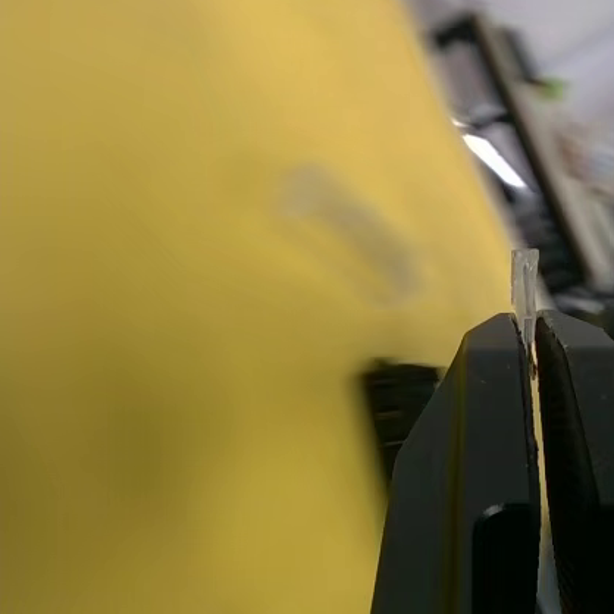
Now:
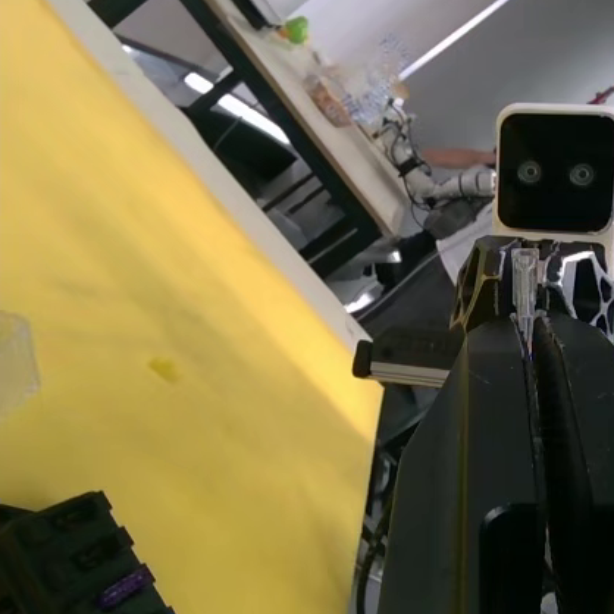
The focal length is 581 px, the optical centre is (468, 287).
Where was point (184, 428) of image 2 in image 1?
hidden
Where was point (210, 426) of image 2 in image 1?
hidden
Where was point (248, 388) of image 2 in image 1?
hidden
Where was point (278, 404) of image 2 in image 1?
hidden
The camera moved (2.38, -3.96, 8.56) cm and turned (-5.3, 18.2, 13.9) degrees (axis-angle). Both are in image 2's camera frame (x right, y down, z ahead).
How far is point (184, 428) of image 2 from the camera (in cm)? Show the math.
Same point in image 1: hidden, so can't triangulate
Estimated depth: about 31.8 cm
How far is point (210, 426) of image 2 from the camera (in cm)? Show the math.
Same point in image 1: hidden, so can't triangulate
Estimated depth: about 33.7 cm
